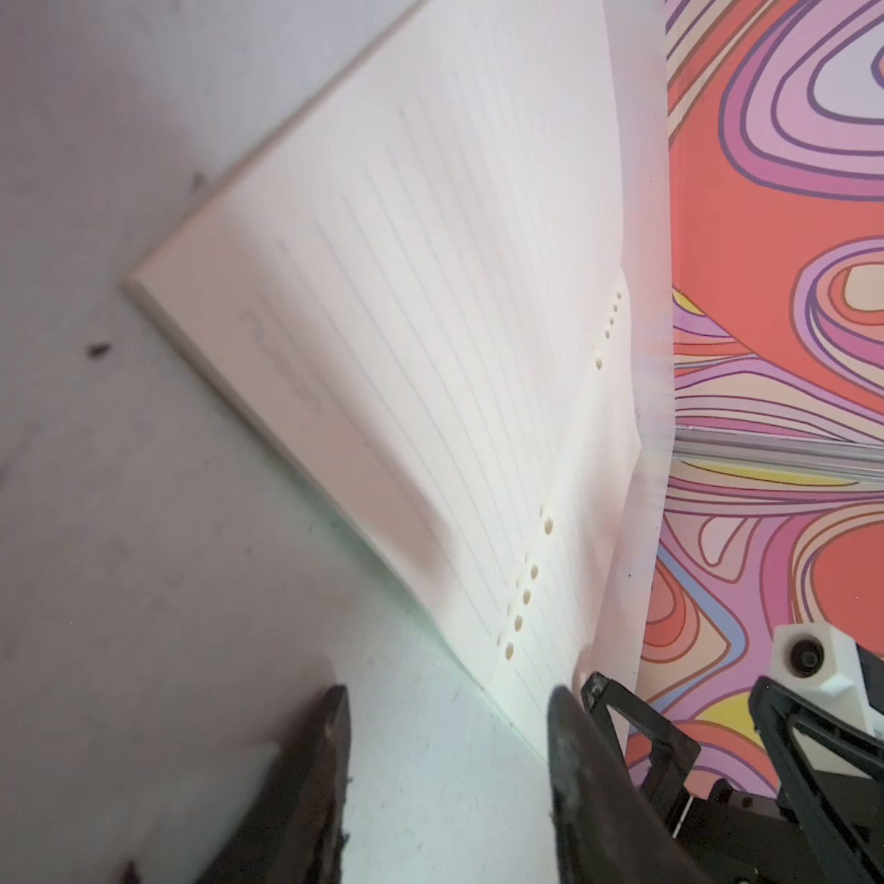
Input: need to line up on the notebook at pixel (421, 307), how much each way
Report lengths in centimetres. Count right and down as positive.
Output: [-0.5, -6.4]
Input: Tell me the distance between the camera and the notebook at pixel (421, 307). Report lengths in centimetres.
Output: 10.2
